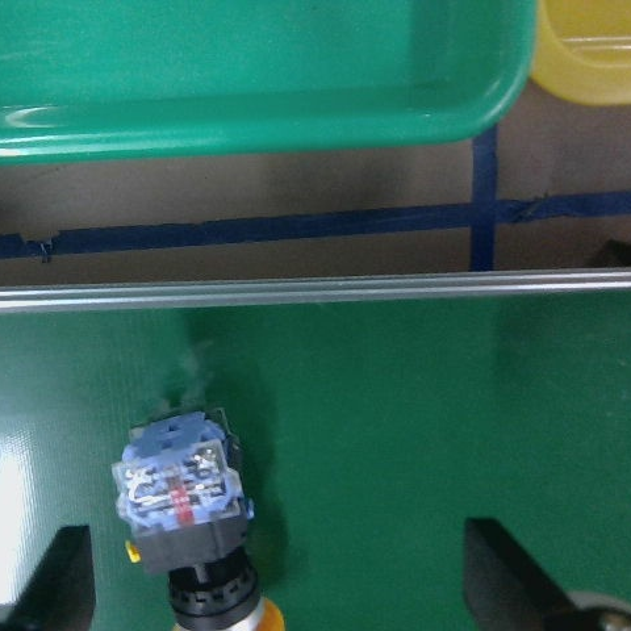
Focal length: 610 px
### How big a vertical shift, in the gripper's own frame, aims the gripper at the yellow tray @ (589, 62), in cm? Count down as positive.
-13.8

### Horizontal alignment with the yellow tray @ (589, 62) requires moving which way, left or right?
right

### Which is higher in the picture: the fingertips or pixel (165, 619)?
the fingertips

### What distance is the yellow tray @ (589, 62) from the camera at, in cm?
20.7

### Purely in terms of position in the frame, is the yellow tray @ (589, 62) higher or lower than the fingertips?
higher

